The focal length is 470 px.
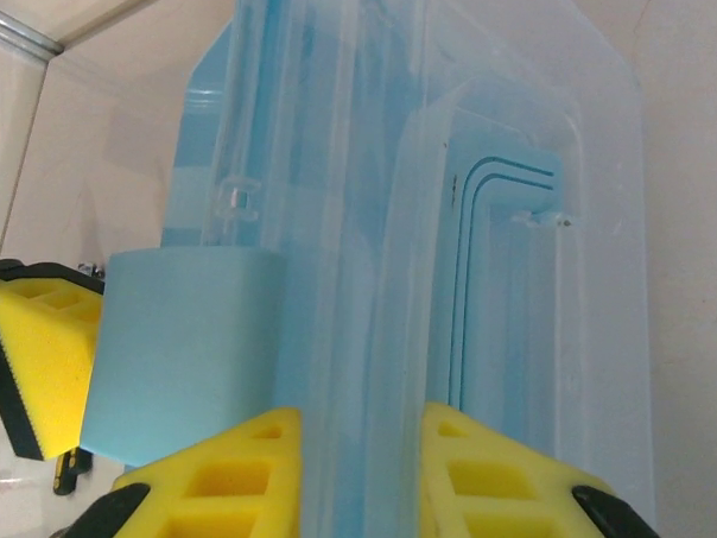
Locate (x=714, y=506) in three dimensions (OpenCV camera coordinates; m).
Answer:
(0.133, 0.089, 0.175)

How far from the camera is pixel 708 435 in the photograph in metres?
0.18

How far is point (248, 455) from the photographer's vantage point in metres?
0.07

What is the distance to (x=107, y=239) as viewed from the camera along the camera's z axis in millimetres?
478

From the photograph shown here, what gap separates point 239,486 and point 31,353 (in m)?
0.11

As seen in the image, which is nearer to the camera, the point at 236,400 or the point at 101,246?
the point at 236,400

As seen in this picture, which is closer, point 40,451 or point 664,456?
point 40,451

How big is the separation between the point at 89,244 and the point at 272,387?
1.591ft

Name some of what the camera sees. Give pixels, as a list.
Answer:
- translucent wall [367,280]

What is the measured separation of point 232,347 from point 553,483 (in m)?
0.07

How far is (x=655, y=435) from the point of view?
18.9cm

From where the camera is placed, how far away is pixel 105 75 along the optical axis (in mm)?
565

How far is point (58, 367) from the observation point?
13.7 centimetres

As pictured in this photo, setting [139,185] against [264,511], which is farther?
[139,185]

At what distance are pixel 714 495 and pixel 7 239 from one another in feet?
2.61

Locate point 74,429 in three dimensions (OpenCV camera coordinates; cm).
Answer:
(-8.8, 5.0, 14.2)

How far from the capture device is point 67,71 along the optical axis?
0.64m

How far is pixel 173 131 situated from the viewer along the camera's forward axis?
0.45 meters
